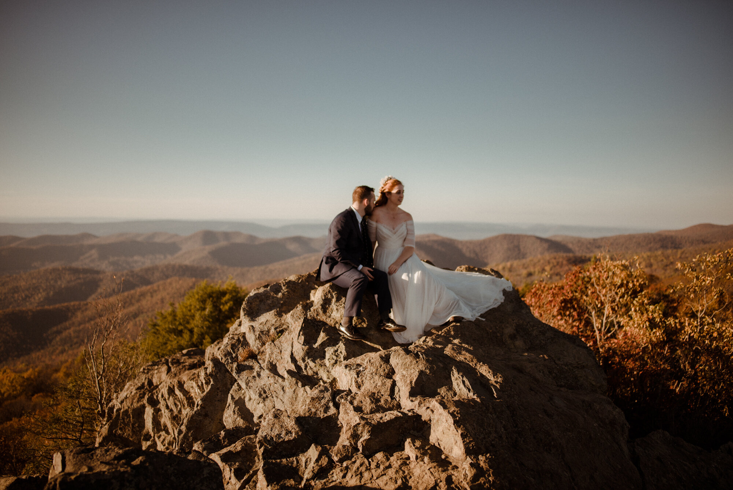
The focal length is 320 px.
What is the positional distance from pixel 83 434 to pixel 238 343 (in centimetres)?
1787

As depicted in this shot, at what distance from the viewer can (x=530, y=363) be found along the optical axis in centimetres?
597

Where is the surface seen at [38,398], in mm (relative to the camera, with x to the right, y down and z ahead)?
(-36014, 16770, 34594)

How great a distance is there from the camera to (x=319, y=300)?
7.23 meters

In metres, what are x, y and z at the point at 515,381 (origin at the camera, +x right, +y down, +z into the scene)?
(2.33, 2.14, 4.93)

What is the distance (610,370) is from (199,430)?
12.1 m

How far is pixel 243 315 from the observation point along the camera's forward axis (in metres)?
8.43

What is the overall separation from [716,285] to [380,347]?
14.9 meters

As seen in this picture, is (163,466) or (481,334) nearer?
(163,466)

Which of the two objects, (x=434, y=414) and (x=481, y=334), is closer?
(x=434, y=414)

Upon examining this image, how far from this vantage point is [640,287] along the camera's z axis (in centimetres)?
1470

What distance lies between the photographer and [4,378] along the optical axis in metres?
37.6

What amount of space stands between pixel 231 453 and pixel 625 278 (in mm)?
17356

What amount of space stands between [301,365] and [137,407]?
5315 millimetres

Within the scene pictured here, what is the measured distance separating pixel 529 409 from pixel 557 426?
45 cm

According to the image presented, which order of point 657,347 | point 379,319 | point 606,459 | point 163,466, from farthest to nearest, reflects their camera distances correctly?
point 657,347 → point 379,319 → point 606,459 → point 163,466

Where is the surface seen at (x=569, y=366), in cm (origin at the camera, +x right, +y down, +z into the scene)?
(406, 242, 630)

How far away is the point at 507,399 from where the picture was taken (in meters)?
4.42

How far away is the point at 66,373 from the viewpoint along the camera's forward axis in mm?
41219

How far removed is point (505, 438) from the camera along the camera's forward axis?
3.89 m

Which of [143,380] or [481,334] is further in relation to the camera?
[143,380]

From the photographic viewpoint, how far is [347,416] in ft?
14.9

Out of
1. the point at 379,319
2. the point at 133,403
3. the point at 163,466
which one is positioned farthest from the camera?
the point at 133,403
